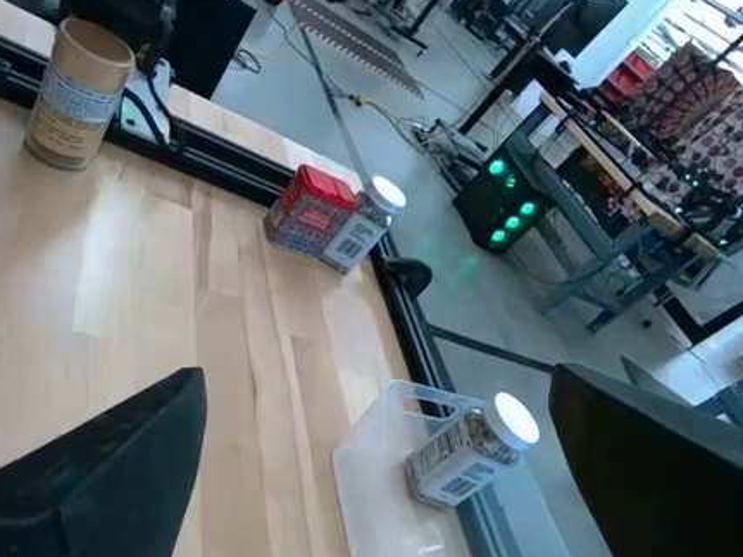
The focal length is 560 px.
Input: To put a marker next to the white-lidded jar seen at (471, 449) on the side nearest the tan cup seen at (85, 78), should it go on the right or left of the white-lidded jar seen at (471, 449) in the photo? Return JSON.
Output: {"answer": "left"}
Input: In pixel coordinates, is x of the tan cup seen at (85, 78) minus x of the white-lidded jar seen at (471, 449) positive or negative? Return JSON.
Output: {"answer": "negative"}
